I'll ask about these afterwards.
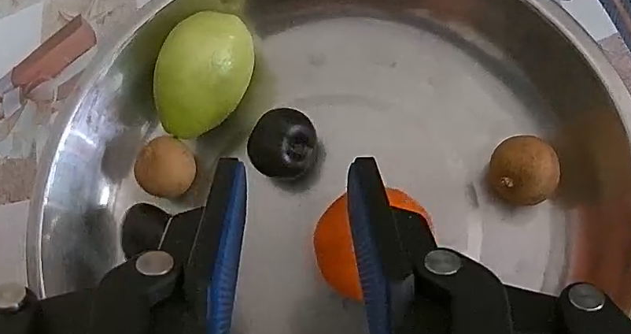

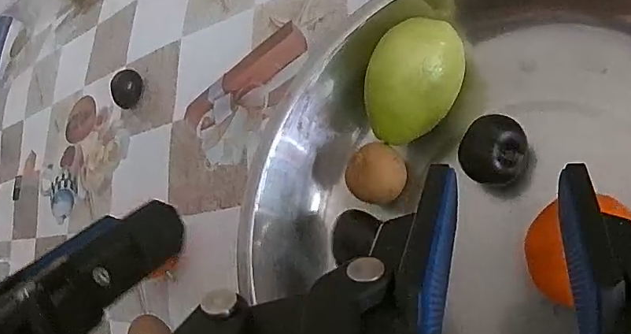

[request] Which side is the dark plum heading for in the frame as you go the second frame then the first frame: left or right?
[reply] left
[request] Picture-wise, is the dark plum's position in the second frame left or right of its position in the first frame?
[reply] right
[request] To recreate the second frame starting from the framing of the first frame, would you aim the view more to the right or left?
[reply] left
